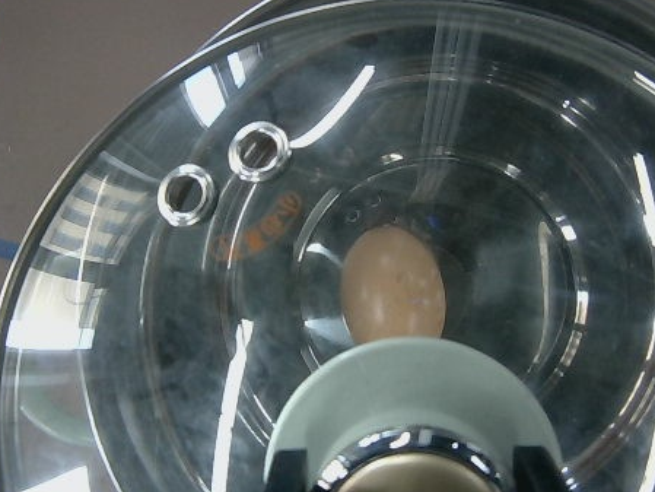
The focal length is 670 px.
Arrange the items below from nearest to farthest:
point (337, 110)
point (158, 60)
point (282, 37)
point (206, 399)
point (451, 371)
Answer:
1. point (451, 371)
2. point (282, 37)
3. point (337, 110)
4. point (206, 399)
5. point (158, 60)

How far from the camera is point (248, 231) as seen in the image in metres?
0.237

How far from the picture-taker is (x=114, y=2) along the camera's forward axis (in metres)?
0.357

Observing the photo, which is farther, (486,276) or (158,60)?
(158,60)

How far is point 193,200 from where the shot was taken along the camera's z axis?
8.81 inches

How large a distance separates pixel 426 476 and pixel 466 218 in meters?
0.135

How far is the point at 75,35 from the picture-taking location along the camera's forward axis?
0.361m

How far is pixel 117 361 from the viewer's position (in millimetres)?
225

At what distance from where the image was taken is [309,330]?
255 millimetres

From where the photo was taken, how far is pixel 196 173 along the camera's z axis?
0.720ft

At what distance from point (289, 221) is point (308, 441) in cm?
10.5

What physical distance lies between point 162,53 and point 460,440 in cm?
28.3

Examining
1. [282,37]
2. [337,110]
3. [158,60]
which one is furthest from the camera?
[158,60]

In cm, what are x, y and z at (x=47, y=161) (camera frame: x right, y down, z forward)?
(-15.0, -4.6, 36.9)

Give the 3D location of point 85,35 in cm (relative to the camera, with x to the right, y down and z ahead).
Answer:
(-12.8, -11.1, 36.0)

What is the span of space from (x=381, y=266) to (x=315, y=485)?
130 mm

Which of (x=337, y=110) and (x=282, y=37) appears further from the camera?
(x=337, y=110)

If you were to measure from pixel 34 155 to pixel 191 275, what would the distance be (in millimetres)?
185

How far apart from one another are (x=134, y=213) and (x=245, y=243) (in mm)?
40

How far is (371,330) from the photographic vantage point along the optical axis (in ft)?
0.850

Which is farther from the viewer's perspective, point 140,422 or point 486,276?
point 486,276

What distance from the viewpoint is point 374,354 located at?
0.513 feet

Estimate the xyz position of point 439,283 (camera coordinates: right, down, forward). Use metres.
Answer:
(0.044, 0.015, 0.265)
